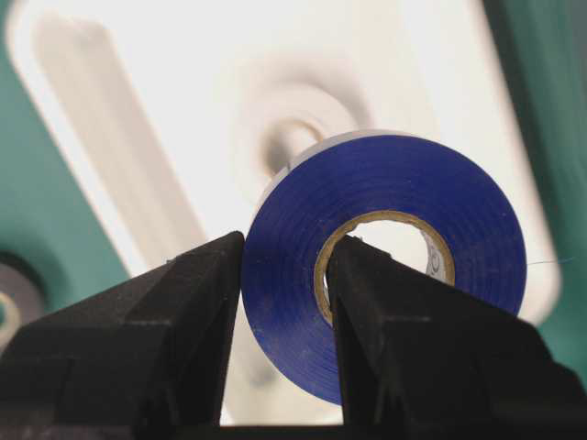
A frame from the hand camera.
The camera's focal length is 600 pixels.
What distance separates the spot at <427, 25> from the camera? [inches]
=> 13.9
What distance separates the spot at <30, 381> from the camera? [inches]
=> 3.4
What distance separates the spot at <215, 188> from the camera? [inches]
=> 15.0
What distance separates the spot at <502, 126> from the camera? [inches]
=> 14.0
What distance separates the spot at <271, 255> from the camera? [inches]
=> 6.2
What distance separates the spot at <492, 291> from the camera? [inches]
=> 6.1
